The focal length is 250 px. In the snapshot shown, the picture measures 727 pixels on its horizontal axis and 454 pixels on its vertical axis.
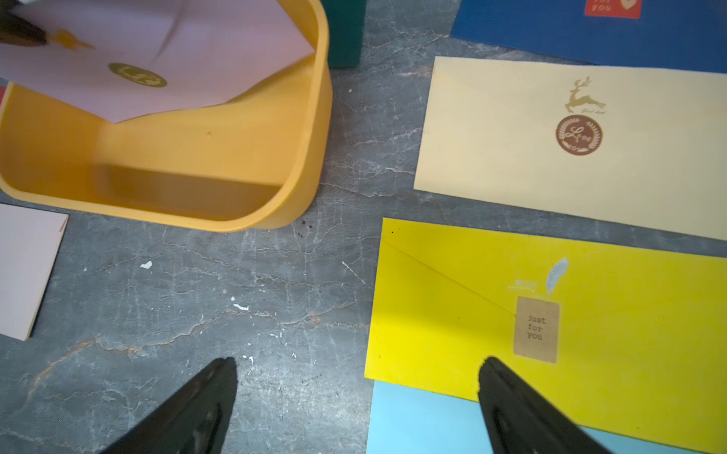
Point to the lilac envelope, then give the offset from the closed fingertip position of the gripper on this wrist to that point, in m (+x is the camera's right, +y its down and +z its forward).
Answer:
(177, 59), offset (-0.132, -0.164, 0.091)

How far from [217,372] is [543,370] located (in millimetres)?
195

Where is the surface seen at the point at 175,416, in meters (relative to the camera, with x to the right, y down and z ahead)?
(-0.047, 0.046, 0.066)

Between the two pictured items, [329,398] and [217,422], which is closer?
[217,422]

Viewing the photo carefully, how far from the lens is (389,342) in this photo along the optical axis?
185mm

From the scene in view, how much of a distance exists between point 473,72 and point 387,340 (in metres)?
0.209

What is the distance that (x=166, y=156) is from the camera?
0.239 meters

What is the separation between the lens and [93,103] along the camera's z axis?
0.220 metres

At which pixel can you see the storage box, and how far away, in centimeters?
(314, 118), 14.6 centimeters

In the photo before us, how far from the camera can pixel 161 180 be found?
236 mm

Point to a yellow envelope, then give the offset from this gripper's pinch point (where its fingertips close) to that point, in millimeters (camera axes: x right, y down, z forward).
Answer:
(551, 283), offset (135, -14, 81)

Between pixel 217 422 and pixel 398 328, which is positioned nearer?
pixel 217 422

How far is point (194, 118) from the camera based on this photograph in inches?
9.47

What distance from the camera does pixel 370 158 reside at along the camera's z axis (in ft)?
0.690

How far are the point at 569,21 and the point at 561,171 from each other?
0.116 meters

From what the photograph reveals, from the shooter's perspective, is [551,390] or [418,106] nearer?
[551,390]

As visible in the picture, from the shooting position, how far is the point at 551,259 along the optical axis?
7.02 inches

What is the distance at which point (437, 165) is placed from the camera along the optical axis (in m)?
0.200

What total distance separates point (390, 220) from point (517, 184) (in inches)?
3.83

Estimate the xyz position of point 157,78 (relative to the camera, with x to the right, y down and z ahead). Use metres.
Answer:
(-0.157, -0.109, 0.201)
